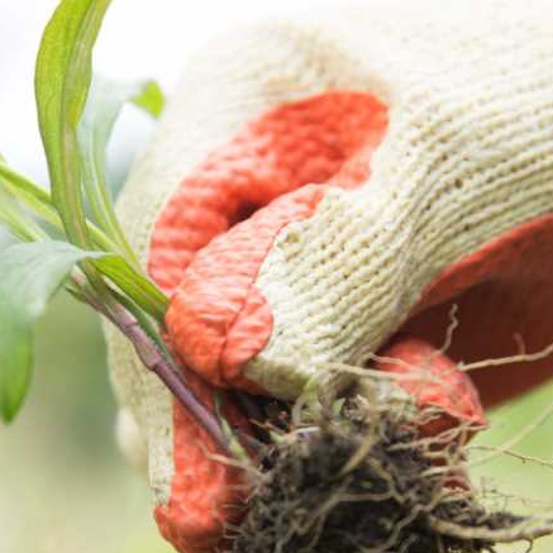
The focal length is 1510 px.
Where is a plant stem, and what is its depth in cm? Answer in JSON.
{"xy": [158, 363], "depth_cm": 26.3}
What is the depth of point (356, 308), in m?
0.27
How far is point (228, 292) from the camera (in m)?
0.26
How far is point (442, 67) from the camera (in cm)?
29.0
